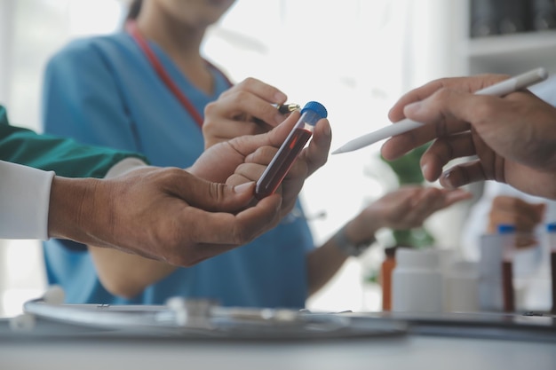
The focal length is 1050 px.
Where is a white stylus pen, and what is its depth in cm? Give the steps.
Pixel: (414, 124)
Edges: (332, 153), (545, 71)
Span in pixels = sqrt((545 - 332)^2 + (153 - 71)^2) = 228 px
Physical span ≈ 16.0 cm
Depth = focal length * physical span / span in pixels = 1050 * 16.0 / 228 = 73.7 cm
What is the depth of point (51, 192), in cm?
66.7
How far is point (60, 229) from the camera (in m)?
0.67
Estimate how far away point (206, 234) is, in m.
0.62
